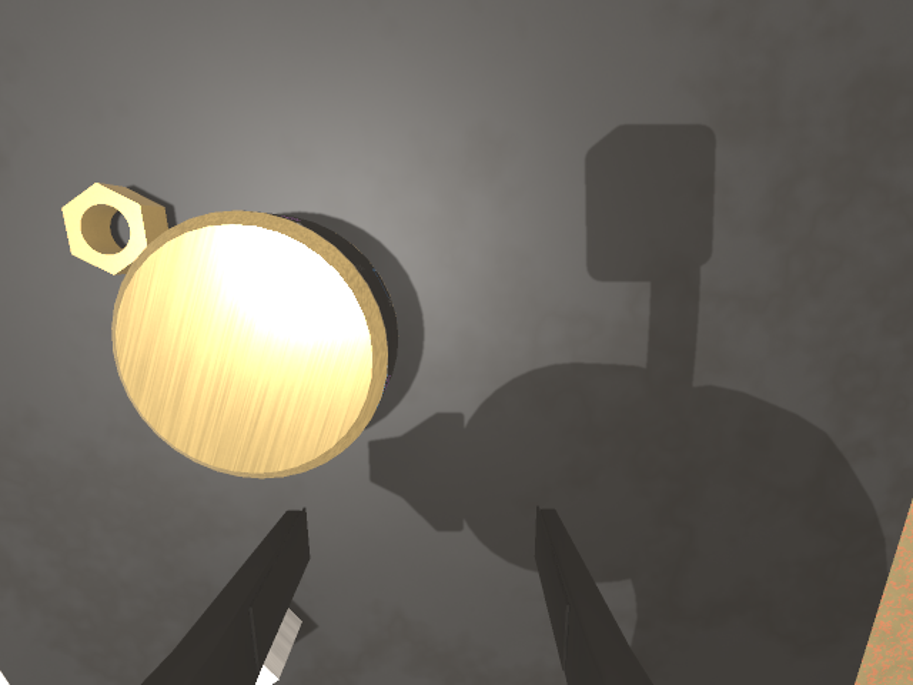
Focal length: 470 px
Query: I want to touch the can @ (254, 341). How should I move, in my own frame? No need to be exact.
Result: Left by 2 inches; up by 2 inches; forward by 1 inch.
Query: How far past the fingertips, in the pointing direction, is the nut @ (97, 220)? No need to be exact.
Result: 2 inches.
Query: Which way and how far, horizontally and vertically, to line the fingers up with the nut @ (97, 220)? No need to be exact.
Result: Left by 4 inches; up by 4 inches.
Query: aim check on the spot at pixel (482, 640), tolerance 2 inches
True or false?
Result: False.
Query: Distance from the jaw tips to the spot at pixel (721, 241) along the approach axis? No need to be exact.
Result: 2 inches.
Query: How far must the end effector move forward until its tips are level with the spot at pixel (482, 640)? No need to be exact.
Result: 2 inches.
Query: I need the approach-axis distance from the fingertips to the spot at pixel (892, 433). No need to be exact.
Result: 2 inches.
